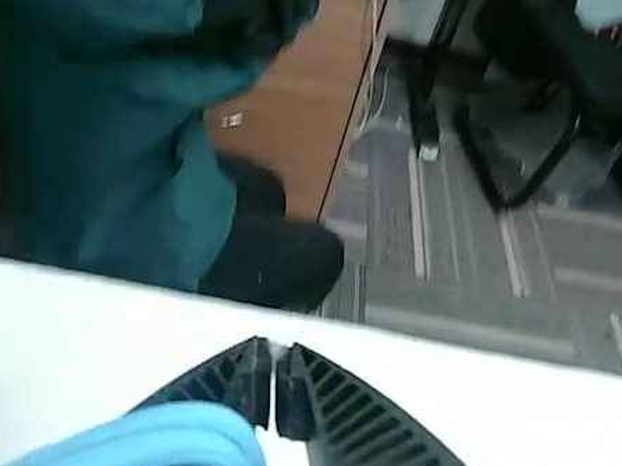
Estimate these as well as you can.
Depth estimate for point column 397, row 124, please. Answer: 1.95 m
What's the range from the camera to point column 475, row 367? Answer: 0.40 m
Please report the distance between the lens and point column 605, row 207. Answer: 1.83 m
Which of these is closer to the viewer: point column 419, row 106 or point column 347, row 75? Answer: point column 347, row 75
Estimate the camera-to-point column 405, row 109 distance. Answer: 2.01 m
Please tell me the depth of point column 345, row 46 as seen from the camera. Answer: 1.24 m
